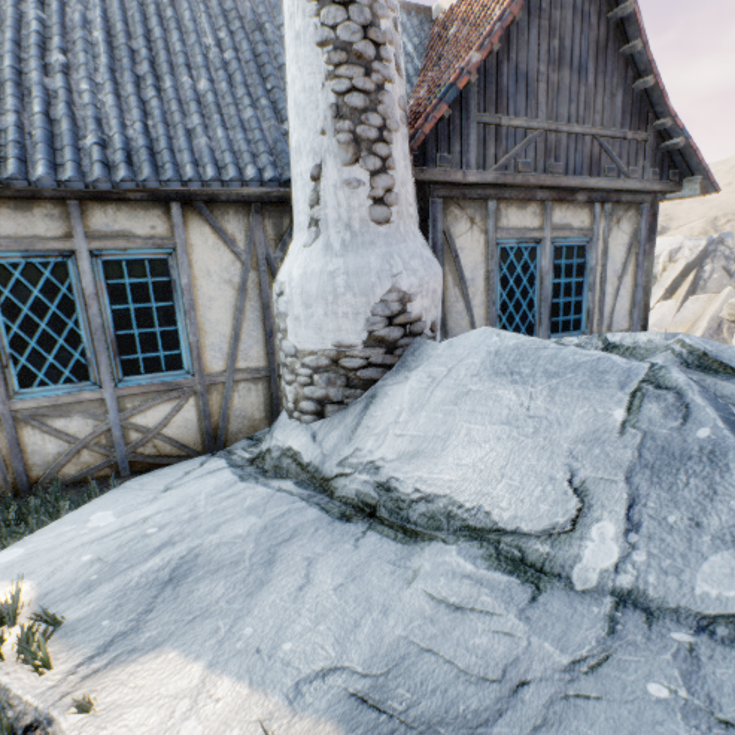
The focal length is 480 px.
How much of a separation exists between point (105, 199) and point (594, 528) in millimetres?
4923

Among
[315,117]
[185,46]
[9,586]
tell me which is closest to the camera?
[9,586]

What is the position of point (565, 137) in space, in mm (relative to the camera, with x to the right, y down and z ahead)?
(2391, -2740, 5704)

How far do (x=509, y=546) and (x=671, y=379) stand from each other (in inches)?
57.4

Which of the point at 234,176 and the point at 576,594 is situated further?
the point at 234,176

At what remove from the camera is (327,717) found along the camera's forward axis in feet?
6.67

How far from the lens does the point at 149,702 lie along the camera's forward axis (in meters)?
2.25

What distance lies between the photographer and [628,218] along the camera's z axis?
6555 millimetres

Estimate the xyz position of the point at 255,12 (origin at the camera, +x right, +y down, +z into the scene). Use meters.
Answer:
(-1.39, -4.48, 6.33)

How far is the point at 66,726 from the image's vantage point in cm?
220

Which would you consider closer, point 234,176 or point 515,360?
point 515,360

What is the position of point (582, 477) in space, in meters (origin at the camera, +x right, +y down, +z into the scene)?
(1.28, 0.66, 2.74)

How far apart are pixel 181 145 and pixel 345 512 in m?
3.78

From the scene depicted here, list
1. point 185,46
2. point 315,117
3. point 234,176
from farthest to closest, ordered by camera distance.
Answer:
point 185,46 → point 234,176 → point 315,117

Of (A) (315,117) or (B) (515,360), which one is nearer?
(B) (515,360)

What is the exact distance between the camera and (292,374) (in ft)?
15.4

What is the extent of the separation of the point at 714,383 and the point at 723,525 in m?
1.20

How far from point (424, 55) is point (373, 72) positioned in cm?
345

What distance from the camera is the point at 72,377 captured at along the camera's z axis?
485cm

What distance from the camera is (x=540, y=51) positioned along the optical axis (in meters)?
5.37

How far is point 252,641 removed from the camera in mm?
2476

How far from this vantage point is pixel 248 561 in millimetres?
3068

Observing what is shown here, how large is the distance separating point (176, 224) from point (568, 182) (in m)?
4.51
